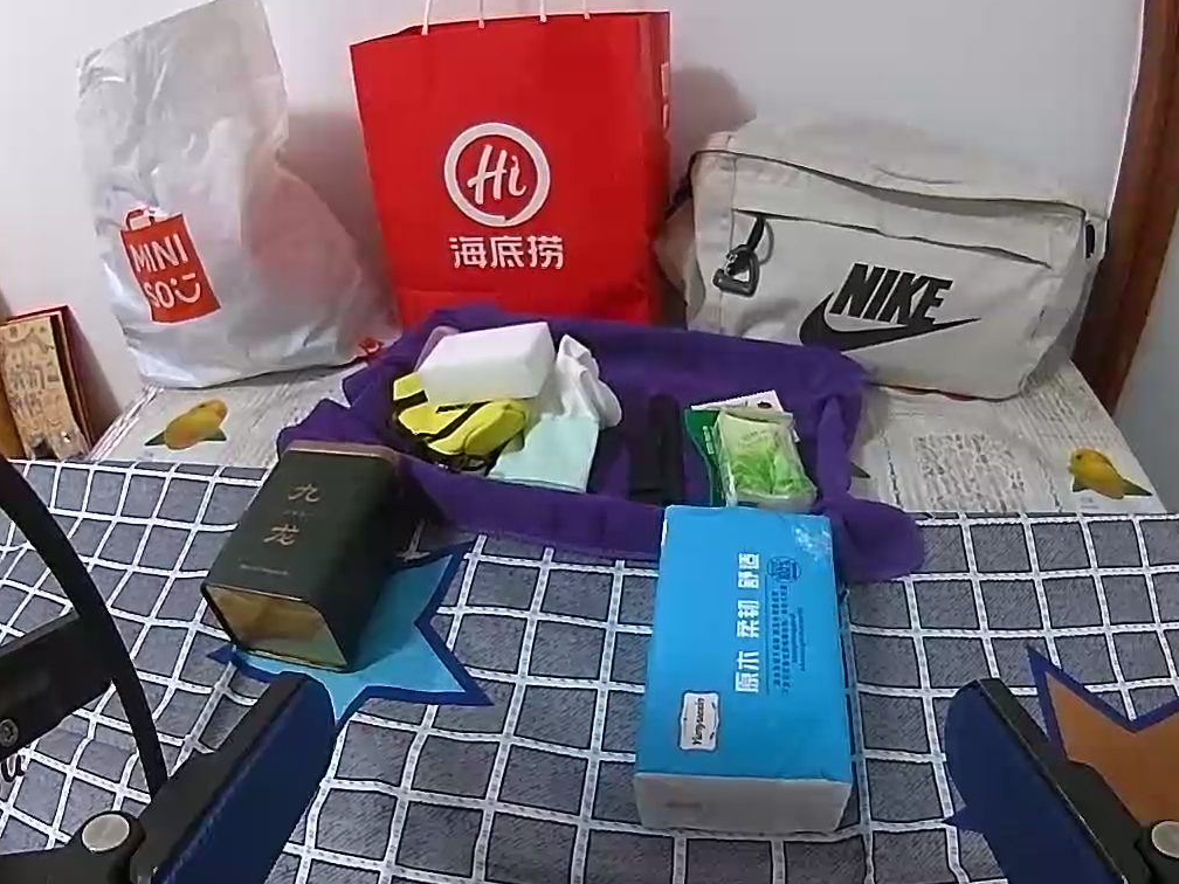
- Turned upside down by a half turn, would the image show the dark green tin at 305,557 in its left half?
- No.
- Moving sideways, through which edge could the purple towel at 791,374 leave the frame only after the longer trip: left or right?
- Left.
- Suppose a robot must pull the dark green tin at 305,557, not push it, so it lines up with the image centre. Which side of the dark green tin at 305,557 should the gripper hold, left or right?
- Right.
